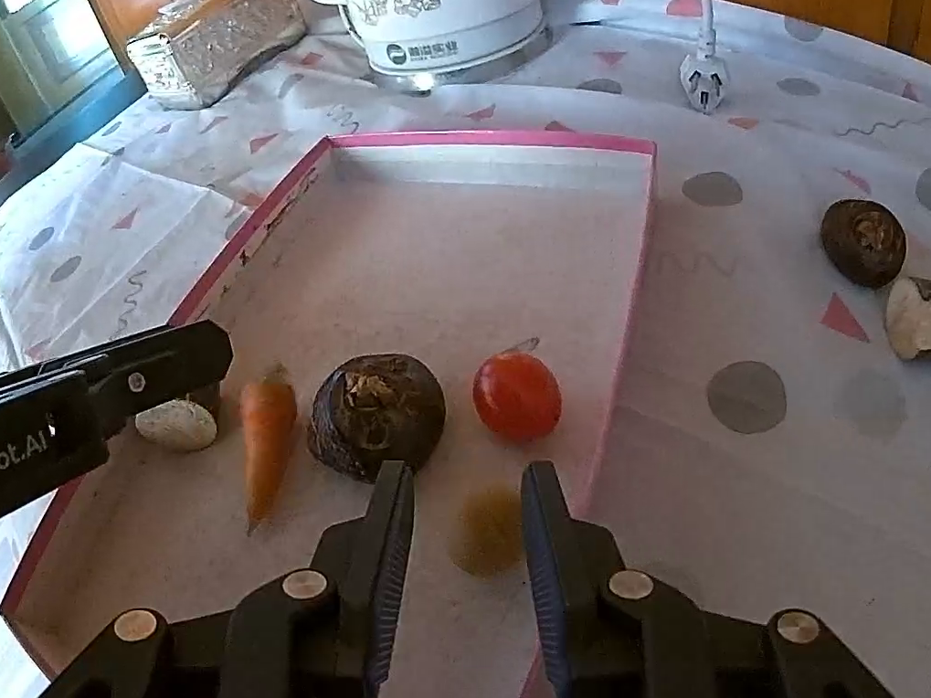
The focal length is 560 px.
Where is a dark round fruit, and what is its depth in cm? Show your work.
Position in the image: (378, 412)
Endpoints: (312, 404), (443, 428)
Apparent size = √((443 - 312)² + (428 - 404)²) = 133 px
Real size ≈ 4.5 cm
Distance = focal length · real size / apparent size = 560 · 4.5 / 133 = 18.9 cm
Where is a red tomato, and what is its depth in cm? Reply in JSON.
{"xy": [517, 396], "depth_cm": 17.4}
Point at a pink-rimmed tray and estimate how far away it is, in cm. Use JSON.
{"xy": [479, 142], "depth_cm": 27.4}
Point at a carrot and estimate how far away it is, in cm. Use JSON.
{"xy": [266, 439], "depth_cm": 19.5}
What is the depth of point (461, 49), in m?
0.364
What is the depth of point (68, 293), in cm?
32.6
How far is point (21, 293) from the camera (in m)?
0.348
